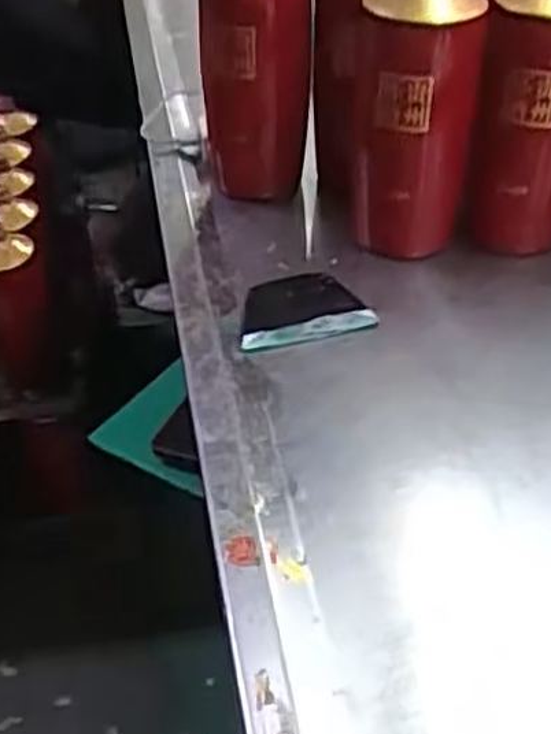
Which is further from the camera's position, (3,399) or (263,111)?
(3,399)

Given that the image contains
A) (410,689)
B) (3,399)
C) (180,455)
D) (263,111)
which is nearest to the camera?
(410,689)

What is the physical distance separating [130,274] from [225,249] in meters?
1.10

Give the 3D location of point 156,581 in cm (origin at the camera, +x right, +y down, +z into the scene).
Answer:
(-15.9, 28.7, 121.7)

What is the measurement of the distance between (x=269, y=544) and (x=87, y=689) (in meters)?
0.85

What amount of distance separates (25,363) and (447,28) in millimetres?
690

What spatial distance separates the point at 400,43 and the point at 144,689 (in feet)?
2.98

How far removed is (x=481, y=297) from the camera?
641 millimetres

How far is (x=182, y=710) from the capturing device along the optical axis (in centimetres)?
118.9

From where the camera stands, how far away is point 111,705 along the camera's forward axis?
3.934 feet

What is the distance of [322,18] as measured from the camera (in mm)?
737

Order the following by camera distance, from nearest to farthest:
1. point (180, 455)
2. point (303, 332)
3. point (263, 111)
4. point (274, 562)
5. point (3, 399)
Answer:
point (274, 562), point (303, 332), point (263, 111), point (180, 455), point (3, 399)

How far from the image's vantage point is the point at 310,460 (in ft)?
1.71

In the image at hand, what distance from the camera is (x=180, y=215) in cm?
75.8

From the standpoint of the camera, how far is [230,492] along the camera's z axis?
1.613 ft

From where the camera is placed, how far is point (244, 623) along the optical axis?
16.76 inches

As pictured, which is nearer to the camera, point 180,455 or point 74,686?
point 180,455

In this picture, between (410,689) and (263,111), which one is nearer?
(410,689)

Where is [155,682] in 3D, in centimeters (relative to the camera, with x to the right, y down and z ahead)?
(-16.0, 42.1, 120.4)

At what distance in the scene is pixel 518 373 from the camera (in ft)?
1.85

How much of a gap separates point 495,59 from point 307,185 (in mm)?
194

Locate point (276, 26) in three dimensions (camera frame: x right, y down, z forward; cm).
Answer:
(0.1, -26.8, 74.7)

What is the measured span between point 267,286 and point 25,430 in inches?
23.29
